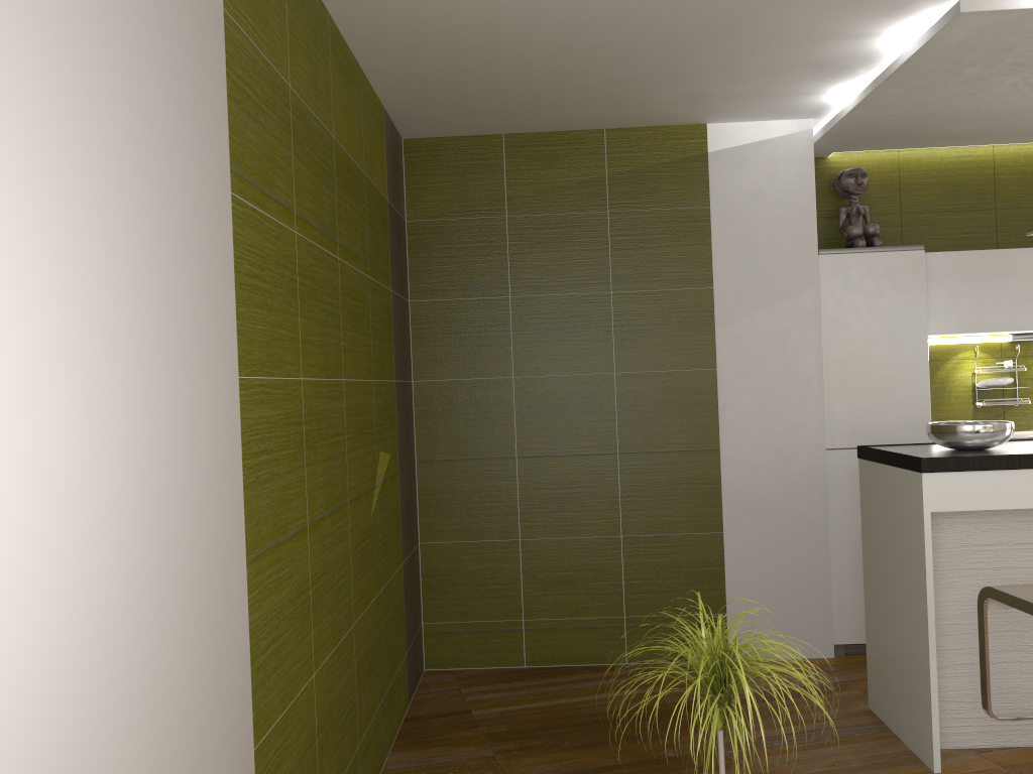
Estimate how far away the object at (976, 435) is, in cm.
353.5
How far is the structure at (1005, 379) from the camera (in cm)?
493.3
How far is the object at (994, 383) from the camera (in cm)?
490.1
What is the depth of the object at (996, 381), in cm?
490.2
